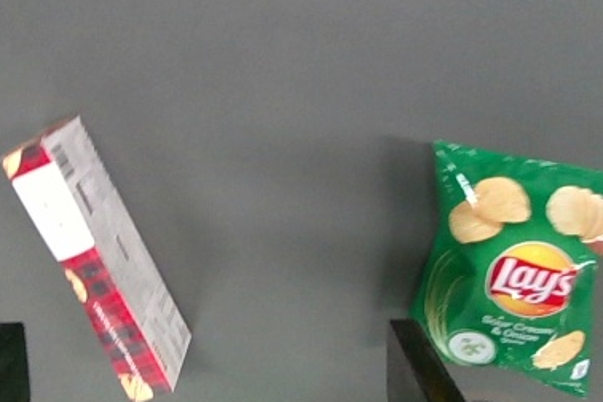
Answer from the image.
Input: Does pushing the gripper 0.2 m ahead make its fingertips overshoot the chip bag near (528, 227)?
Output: No
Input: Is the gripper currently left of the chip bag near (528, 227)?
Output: Yes
